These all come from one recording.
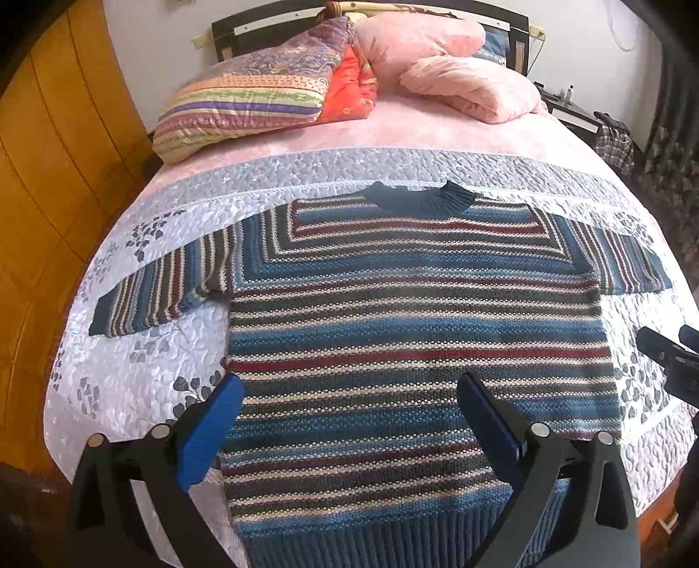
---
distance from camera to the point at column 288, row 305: 12.6 inches
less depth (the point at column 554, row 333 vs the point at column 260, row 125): the point at column 554, row 333
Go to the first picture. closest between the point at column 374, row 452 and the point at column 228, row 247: the point at column 374, row 452
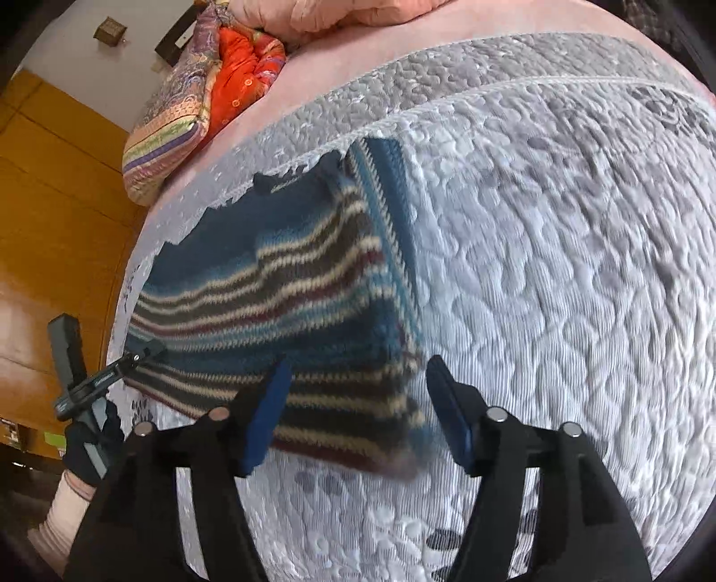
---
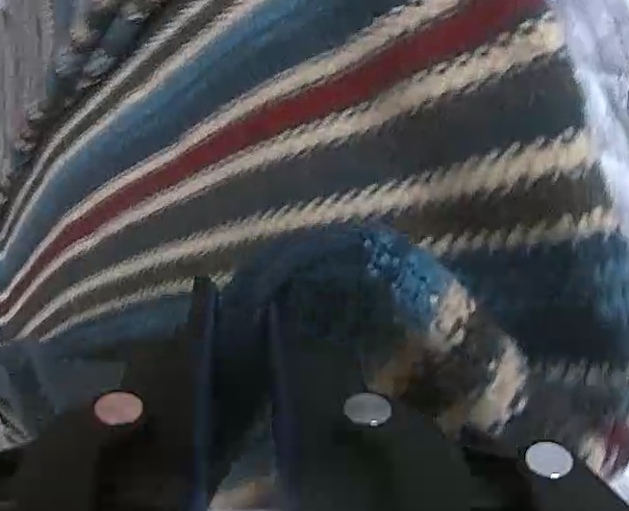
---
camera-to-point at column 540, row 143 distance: 5.1 inches
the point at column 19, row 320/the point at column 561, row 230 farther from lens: the point at column 19, row 320
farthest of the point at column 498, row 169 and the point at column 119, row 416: the point at column 498, row 169
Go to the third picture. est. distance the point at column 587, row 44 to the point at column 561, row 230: 1.8 inches
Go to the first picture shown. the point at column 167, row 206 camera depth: 20.0 inches
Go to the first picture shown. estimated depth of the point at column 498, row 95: 20.7 inches
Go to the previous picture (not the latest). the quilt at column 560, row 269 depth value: 5.5 inches
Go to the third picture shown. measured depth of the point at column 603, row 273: 4.7 inches
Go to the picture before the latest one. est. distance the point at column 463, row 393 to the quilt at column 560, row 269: 4.6 inches
